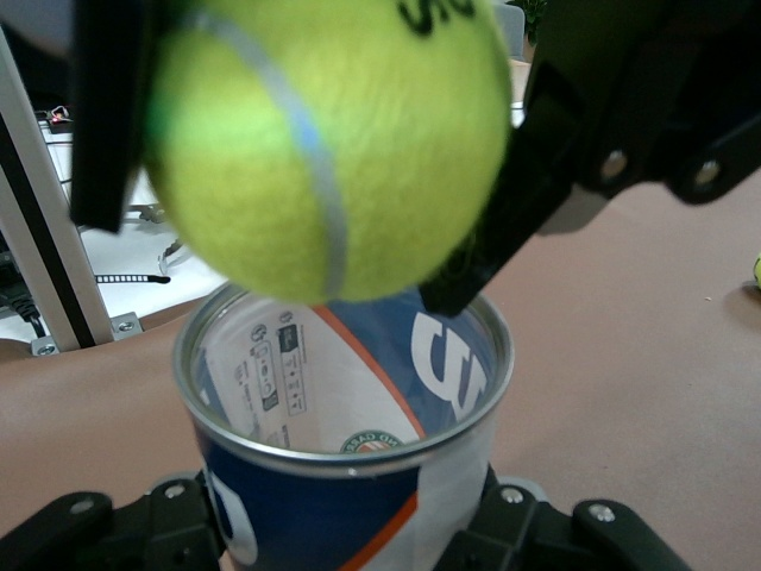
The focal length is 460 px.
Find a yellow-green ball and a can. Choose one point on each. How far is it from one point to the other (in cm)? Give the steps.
Yellow-green ball: at (326, 137), depth ~ 7.1 cm
Can: at (341, 415), depth ~ 16.9 cm
Gap across the image ~ 7.0 cm
Depth gap = 16.9 - 7.1 = 9.8 cm
Total distance = sqrt(gap across the image**2 + depth gap**2) = sqrt(7.0**2 + 9.8**2) = 12.0 cm
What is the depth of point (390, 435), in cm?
16.8
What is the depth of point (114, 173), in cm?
7.3
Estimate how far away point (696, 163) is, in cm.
8.8
